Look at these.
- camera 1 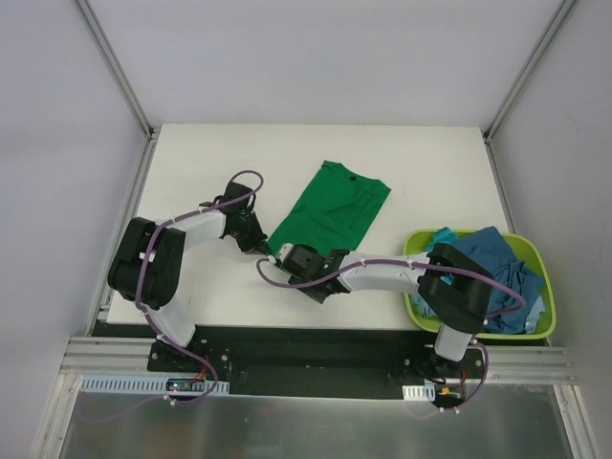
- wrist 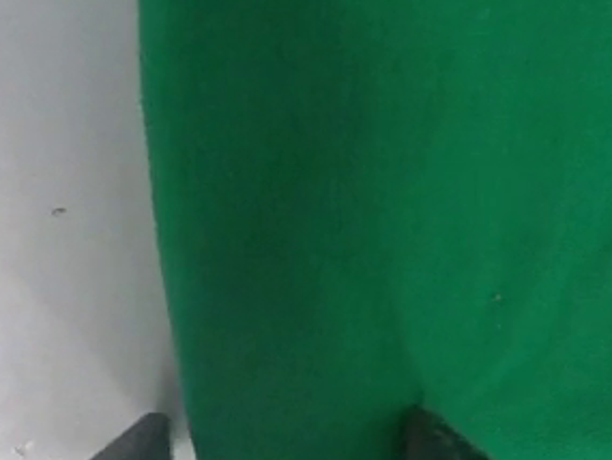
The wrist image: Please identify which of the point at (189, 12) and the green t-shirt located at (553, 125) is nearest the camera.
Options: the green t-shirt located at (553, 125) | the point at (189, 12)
the point at (189, 12)
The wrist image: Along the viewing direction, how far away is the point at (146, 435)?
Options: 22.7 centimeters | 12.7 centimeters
12.7 centimeters
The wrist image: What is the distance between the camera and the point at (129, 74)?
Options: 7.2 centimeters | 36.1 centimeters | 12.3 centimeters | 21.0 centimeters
12.3 centimeters
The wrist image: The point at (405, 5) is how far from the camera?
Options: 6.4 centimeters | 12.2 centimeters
12.2 centimeters
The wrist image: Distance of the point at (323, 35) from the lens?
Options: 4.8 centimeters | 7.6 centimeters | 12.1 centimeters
12.1 centimeters
